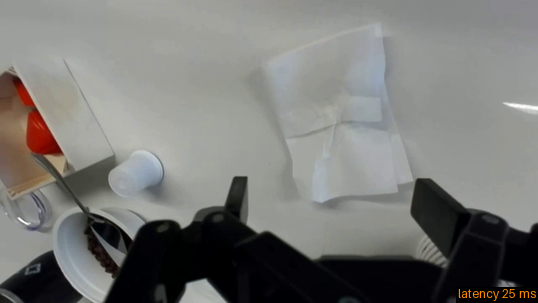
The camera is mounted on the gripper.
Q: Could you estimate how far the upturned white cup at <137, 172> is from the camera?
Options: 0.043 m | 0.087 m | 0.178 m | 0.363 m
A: 0.363 m
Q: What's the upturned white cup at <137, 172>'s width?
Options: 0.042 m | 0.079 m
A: 0.042 m
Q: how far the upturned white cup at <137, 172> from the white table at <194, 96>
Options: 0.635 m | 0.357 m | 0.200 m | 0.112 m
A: 0.112 m
